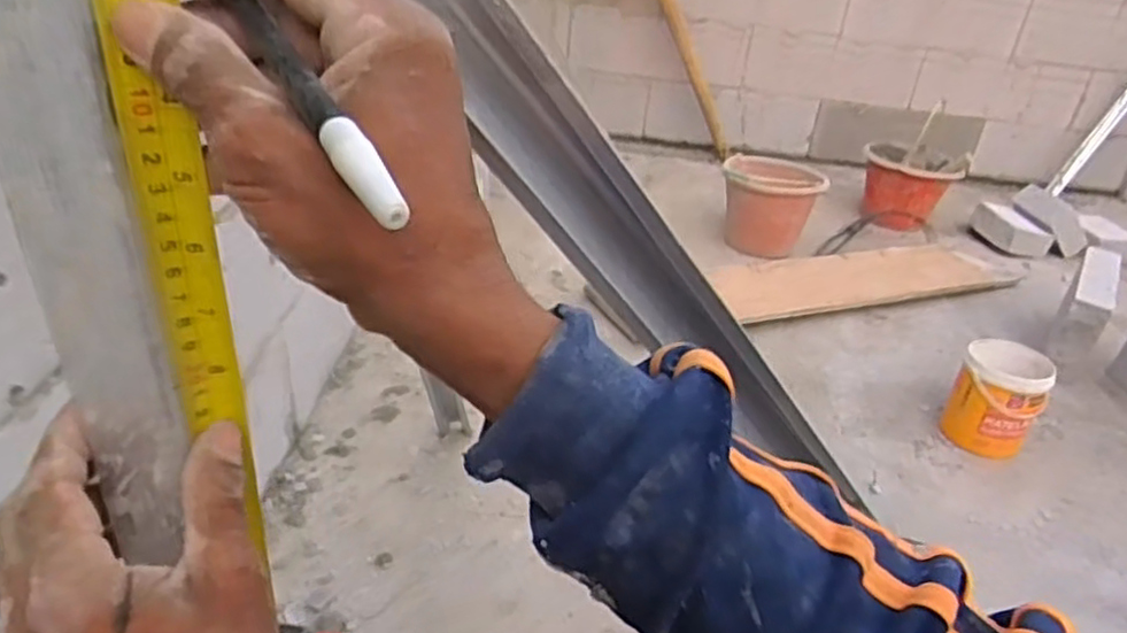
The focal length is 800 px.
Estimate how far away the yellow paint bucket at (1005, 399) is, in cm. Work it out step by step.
Edge pixels: (1019, 343), (977, 456)
Real size ≈ 22.6 cm
Size in the image = √((1019 − 977)² + (456 − 343)²) = 121 px
Depth = focal length × real size / size in the image = 800 × 22.6 / 121 = 149.4 cm
